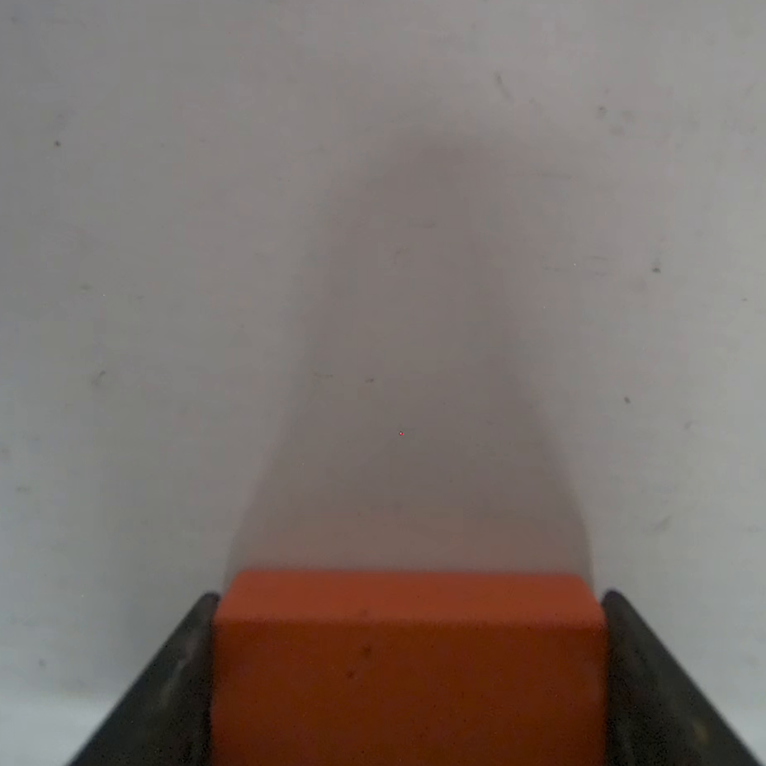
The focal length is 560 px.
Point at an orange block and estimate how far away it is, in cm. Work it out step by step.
Location: (407, 691)
Endpoints: (214, 690), (604, 690)
Size in the image = 604 - 214 = 390 px
Physical size ≈ 5.8 cm
Depth = focal length × physical size / size in the image = 560 × 5.8 / 390 = 8.3 cm
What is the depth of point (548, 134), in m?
0.10
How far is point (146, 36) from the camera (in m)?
0.10
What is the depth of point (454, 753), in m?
0.08
